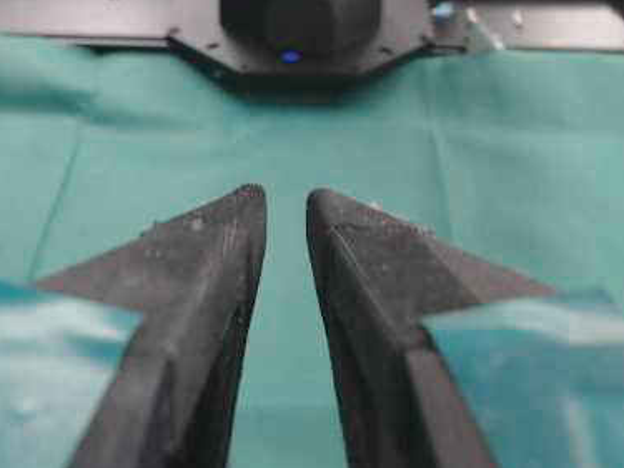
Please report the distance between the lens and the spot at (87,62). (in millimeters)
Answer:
About 762 millimeters.
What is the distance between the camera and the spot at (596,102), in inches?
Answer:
Roughly 30.4 inches.
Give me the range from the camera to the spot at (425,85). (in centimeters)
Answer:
Approximately 77.1 centimeters.
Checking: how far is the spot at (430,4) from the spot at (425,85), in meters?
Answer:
Straight line: 0.156 meters.
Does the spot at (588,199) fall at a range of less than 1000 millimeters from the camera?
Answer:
Yes
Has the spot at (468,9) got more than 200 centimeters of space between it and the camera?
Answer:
No
